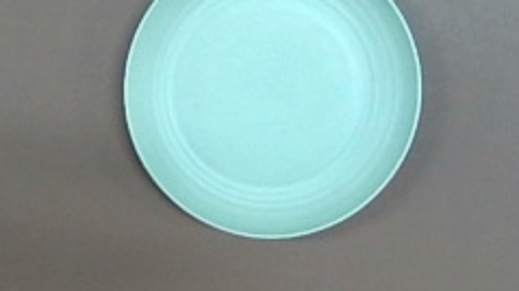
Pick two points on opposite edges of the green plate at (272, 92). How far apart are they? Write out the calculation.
Real span: about 22.6 cm
Edges: (122, 91), (422, 91)
Apparent span = 422 - 122 = 300 px
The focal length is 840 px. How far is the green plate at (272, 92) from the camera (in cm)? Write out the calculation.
Depth = focal length * real span / apparent span = 840 * 22.6 / 300 = 63.3 cm
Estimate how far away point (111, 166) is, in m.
0.669
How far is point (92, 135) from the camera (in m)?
0.666
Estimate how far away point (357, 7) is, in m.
0.631
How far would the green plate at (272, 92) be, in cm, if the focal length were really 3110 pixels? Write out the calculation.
Depth = focal length * real span / apparent span = 3110 * 22.6 / 300 = 234.3 cm
